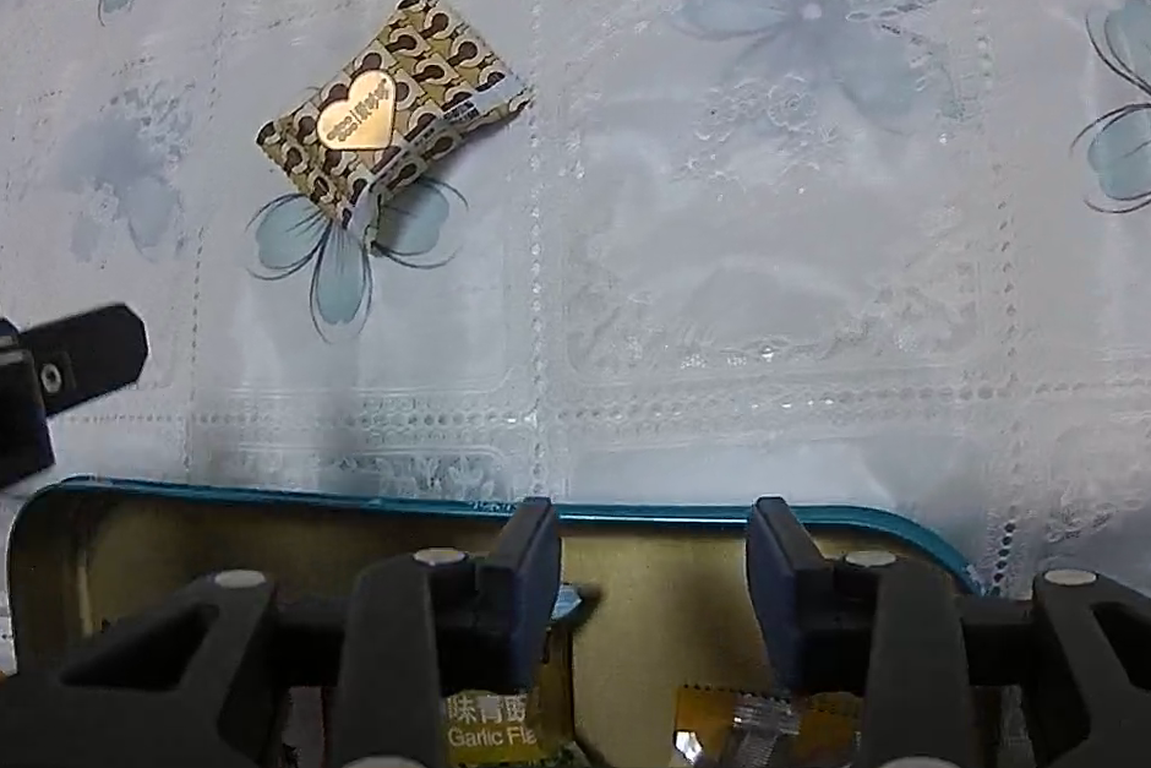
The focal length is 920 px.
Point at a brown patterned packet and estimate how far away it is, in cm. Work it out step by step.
Position in the image: (426, 81)
Opposite edges: (307, 197), (479, 35)
Apparent span = sqrt((479 - 307)**2 + (197 - 35)**2) = 236 px
Physical span ~ 7.1 cm
Depth = focal length * physical span / apparent span = 920 * 7.1 / 236 = 27.7 cm
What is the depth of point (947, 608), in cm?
8.5
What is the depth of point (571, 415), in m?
0.25
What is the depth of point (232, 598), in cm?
8.2
